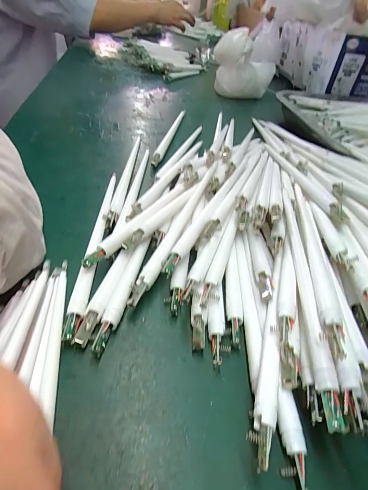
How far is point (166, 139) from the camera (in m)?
0.433
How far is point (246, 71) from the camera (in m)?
0.579
